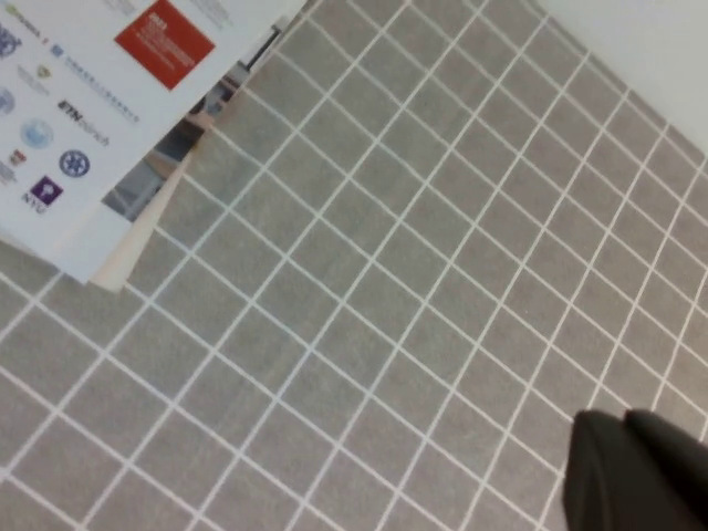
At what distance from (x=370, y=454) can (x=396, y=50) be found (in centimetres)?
29.6

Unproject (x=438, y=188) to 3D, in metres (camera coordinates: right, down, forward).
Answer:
(0.064, -0.067, 0.494)

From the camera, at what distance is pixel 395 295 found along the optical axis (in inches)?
18.16

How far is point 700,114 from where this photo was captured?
57.5 centimetres

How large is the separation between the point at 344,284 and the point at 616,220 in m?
0.247

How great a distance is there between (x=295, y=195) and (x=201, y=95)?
3.46 inches

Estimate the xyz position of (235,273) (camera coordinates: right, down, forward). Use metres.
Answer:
(-0.074, -0.004, 0.424)

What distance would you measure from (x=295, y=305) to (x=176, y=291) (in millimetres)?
75

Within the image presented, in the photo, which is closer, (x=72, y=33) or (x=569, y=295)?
(x=72, y=33)

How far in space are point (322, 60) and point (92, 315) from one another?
23.9 centimetres

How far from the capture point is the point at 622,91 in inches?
22.96

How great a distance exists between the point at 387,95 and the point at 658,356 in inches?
11.51

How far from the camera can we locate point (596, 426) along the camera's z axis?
0.351ft

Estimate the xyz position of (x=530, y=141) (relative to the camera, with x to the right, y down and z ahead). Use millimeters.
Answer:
(142, -111, 536)

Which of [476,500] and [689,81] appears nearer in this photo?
[476,500]

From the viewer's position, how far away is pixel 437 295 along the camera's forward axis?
0.474m

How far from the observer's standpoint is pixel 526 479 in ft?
1.518

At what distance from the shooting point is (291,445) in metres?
0.411

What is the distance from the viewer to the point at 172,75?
0.434 meters

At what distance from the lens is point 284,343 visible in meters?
0.425

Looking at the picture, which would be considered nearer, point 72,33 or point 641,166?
point 72,33
